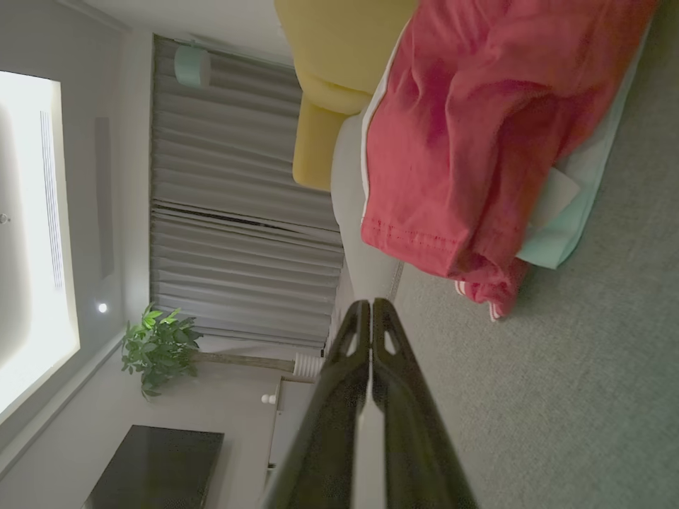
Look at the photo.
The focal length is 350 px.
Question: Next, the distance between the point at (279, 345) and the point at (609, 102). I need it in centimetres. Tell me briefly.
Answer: roughly 429 centimeters

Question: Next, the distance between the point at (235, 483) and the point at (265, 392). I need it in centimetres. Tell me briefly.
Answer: roughly 99 centimeters

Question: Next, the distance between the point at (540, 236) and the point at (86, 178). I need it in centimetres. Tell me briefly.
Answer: roughly 373 centimeters

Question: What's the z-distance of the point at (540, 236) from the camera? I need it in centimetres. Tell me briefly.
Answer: Somewhere near 16 centimeters.

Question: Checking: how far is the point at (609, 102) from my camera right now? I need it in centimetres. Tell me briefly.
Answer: 13 centimeters or so.

